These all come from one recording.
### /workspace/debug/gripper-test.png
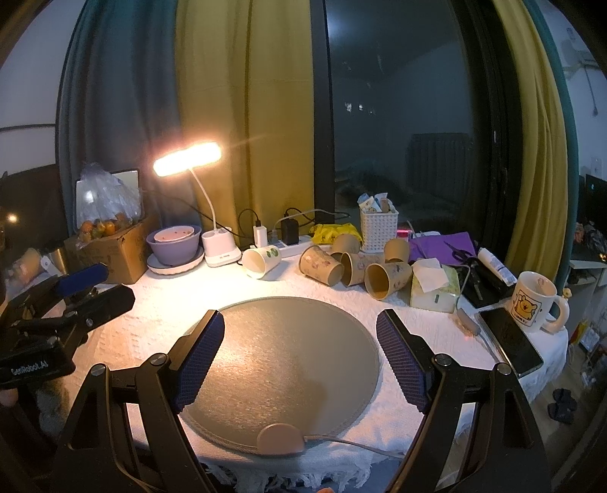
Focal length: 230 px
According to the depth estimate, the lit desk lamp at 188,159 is 437 mm from the camera.
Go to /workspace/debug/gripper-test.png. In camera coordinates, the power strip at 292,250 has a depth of 650 mm.
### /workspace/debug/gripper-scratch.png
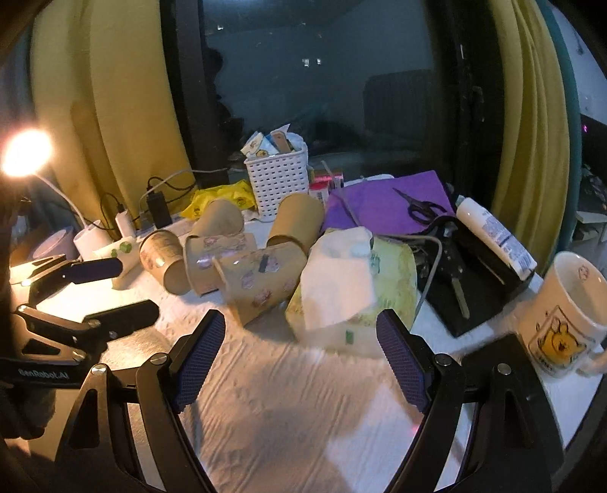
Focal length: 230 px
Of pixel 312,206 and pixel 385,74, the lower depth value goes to pixel 312,206.
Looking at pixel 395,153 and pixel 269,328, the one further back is pixel 395,153.
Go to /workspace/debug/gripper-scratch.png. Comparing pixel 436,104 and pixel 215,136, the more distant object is pixel 436,104.
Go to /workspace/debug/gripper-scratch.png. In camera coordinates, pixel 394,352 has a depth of 90 mm.
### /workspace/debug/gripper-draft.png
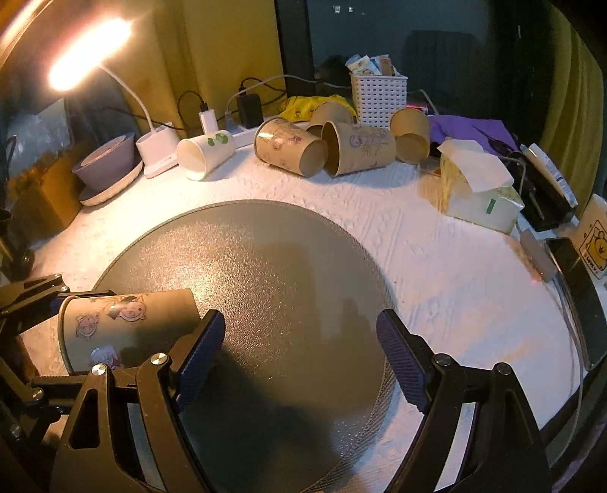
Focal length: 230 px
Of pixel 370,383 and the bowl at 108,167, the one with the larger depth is the bowl at 108,167.
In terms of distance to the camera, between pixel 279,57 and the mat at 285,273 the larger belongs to pixel 279,57.
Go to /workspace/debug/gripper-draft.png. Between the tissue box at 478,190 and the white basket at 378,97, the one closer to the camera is the tissue box.
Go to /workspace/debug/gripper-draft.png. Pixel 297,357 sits 140 mm from the camera.
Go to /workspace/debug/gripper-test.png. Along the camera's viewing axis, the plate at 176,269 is 536 mm out.
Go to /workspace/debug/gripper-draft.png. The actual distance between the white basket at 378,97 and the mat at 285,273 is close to 361 mm.
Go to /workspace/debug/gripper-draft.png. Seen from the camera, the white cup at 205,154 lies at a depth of 300 mm.
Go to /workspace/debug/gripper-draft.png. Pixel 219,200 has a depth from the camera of 285 mm.
